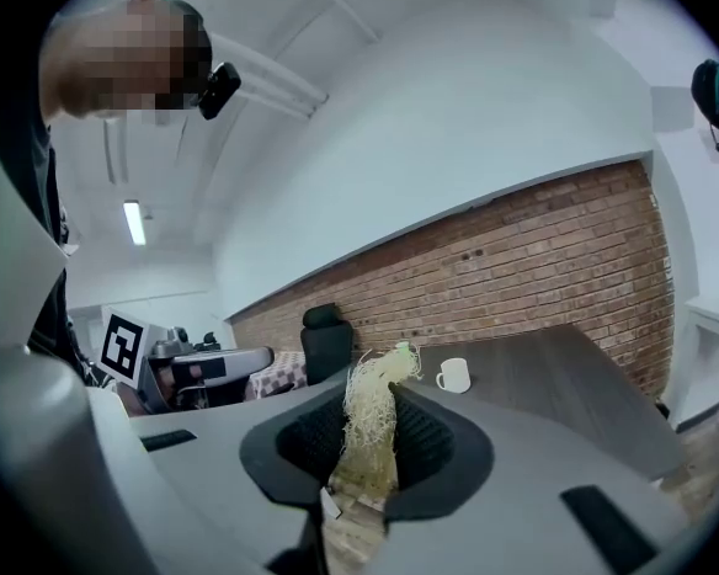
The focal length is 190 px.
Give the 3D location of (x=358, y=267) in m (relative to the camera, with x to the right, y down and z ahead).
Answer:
(-0.005, -0.143, 1.345)

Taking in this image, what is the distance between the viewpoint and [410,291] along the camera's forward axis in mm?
1119

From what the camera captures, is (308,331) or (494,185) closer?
(494,185)

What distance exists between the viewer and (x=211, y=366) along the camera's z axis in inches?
5.89

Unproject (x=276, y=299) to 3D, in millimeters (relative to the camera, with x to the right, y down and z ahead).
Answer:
(-986, 145, 2122)

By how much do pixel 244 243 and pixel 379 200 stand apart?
213.2 cm

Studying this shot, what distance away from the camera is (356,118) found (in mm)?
1075

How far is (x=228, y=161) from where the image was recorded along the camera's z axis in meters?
1.924

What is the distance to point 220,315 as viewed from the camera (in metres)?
3.460

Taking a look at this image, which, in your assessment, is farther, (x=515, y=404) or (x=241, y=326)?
(x=241, y=326)

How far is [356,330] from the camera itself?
1.410m

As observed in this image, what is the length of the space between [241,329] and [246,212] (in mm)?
2054

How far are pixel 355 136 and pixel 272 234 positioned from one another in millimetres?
1230

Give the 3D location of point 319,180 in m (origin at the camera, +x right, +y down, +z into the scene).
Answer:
(-0.318, -0.834, 1.332)

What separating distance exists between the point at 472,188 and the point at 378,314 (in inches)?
36.86

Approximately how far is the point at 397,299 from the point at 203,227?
13.046 ft

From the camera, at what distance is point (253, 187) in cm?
209.7

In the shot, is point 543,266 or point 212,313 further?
point 212,313

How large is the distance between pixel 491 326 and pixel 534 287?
11.83 inches

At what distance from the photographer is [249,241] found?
2204 millimetres

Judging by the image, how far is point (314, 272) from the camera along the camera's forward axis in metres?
1.498

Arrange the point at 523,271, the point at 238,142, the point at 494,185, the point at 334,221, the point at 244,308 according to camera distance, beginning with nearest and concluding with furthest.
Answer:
the point at 494,185 → the point at 523,271 → the point at 334,221 → the point at 238,142 → the point at 244,308

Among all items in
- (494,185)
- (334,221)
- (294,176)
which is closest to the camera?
(494,185)
